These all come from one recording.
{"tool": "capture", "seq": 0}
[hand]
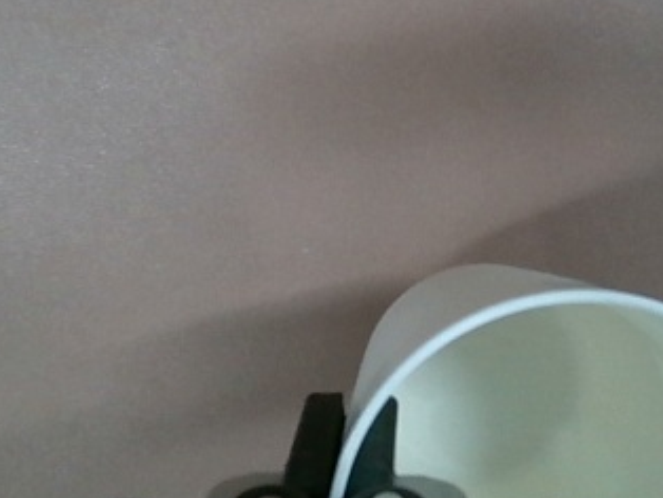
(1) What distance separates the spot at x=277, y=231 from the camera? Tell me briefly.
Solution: The spot at x=277, y=231 is at a depth of 23.4 cm.
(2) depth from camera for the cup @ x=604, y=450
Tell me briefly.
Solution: The cup @ x=604, y=450 sits 18.5 cm from the camera.
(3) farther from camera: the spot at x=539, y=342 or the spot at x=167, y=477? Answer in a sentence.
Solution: Between the spot at x=539, y=342 and the spot at x=167, y=477, the more distant from the lens is the spot at x=167, y=477.
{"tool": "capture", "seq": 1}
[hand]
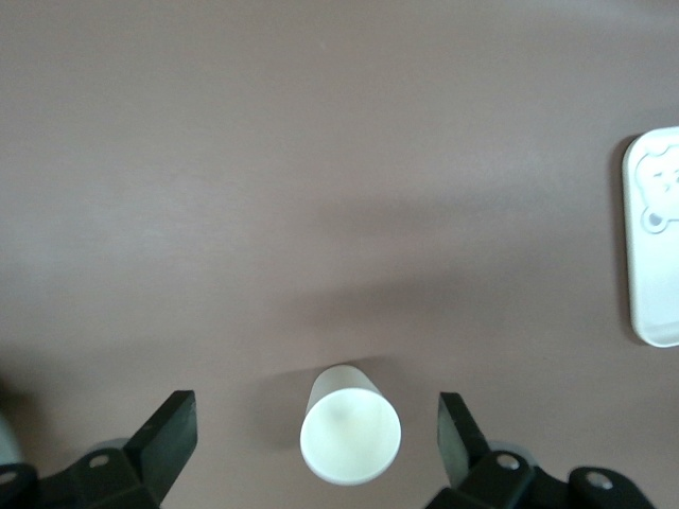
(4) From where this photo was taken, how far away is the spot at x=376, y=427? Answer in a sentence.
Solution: In this image, the depth of the spot at x=376, y=427 is roughly 33.3 cm.
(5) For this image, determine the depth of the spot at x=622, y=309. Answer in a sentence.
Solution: The spot at x=622, y=309 lies at roughly 42.7 cm from the camera.
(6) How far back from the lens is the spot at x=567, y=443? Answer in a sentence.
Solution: The spot at x=567, y=443 lies at roughly 43.2 cm from the camera.
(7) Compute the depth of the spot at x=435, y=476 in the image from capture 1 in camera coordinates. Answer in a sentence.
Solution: Along the camera's viewing axis, the spot at x=435, y=476 in the image from capture 1 is 41.8 cm out.
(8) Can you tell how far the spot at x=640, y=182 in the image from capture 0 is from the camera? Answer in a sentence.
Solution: In camera coordinates, the spot at x=640, y=182 in the image from capture 0 has a depth of 23.0 cm.
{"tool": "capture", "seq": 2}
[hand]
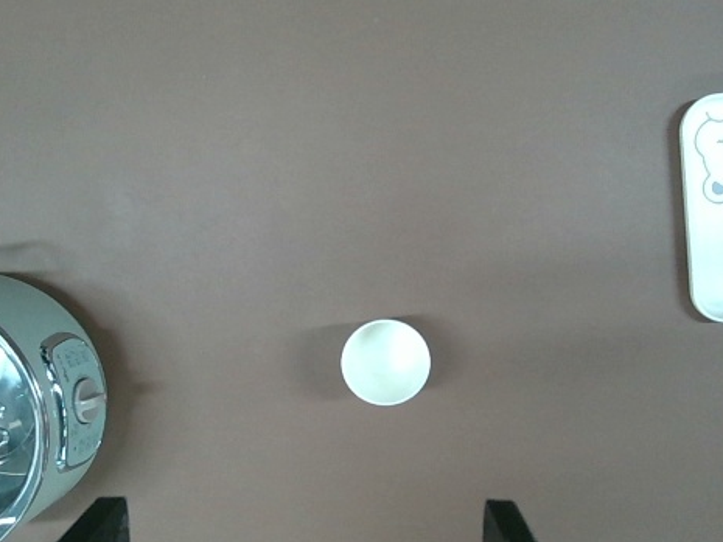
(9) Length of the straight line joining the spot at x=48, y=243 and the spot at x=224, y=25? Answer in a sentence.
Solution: distance from the spot at x=48, y=243 to the spot at x=224, y=25 is roughly 28.1 cm
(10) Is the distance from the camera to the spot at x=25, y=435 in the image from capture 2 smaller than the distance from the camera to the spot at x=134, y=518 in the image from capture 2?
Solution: yes
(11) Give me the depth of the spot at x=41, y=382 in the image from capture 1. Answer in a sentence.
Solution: The depth of the spot at x=41, y=382 in the image from capture 1 is 36.3 cm.
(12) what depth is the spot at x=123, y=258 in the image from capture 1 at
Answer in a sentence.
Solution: The spot at x=123, y=258 in the image from capture 1 lies at roughly 36.2 cm from the camera.
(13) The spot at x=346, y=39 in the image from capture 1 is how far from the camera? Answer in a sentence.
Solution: The spot at x=346, y=39 in the image from capture 1 sits 36.9 cm from the camera.
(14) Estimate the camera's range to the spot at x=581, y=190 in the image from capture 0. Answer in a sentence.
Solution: From where the picture was taken, the spot at x=581, y=190 in the image from capture 0 is about 23.0 cm away.
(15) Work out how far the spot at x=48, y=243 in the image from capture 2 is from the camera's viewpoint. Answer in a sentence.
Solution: The spot at x=48, y=243 in the image from capture 2 lies at roughly 60.4 cm from the camera.
